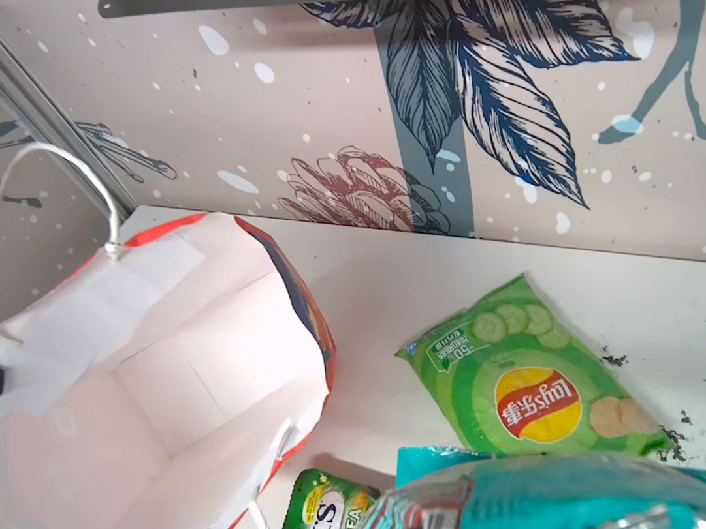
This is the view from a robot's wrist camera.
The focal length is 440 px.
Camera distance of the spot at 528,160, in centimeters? 48.4 cm.
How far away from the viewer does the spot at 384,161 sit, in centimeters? 57.3 cm.
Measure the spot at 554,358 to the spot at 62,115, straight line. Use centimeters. 78.4 cm.
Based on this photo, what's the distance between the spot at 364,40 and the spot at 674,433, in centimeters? 47.2 cm.
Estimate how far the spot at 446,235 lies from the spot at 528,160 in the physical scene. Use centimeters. 15.9 cm.
